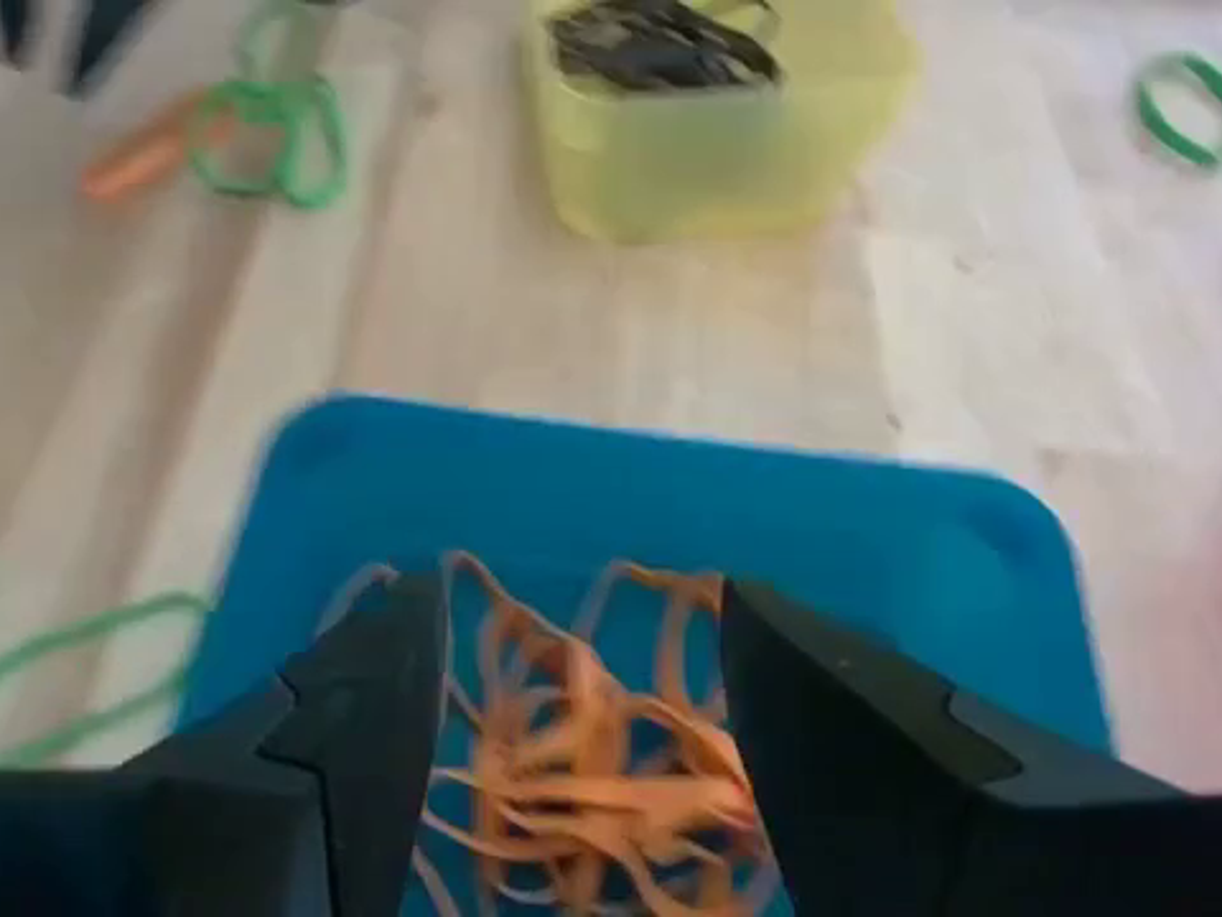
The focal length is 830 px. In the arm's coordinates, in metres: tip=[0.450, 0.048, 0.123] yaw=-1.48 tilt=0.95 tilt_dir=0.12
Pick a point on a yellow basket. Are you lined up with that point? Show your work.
Yellow basket: pixel (716, 161)
Going straight down, the gripper lands at: (575, 789)
Offset right in the picture ≈ 0.058 m
Offset up in the picture ≈ 0.203 m
Picture right, in the arm's axes = (cos(yaw), sin(yaw)) = (cos(-1.48), sin(-1.48)) = (0.091, -0.996)
Picture up, in the arm's axes = (-sin(yaw), cos(yaw)) = (0.996, 0.091)
Move = offset right × picture right + offset up × picture up = 0.058 × (0.091, -0.996) + 0.203 × (0.996, 0.091) = (0.207, -0.039) m
Goal = tip + move = (0.450, 0.048) + (0.207, -0.039) = (0.657, 0.009) m
Length of the move = √(0.207² + (-0.039)²) = 0.211 m
Lined up (within 0.02 m)? 0.211 ≥ 0.02, so no
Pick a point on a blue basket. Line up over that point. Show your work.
Blue basket: pixel (920, 548)
Going straight down, the gripper lands at: (575, 789)
Offset right in the picture ≈ 0.088 m
Offset up in the picture ≈ 0.050 m
Picture right, in the arm's axes = (cos(yaw), sin(yaw)) = (cos(-1.48), sin(-1.48)) = (0.091, -0.996)
Picture up, in the arm's axes = (-sin(yaw), cos(yaw)) = (0.996, 0.091)
Move = offset right × picture right + offset up × picture up = 0.088 × (0.091, -0.996) + 0.050 × (0.996, 0.091) = (0.058, -0.083) m
Goal = tip + move = (0.450, 0.048) + (0.058, -0.083) = (0.508, -0.035) m
Length of the move = √(0.058² + (-0.083)²) = 0.101 m
Lined up to begin with (within 0.02 m)? 0.101 ≥ 0.02, so no
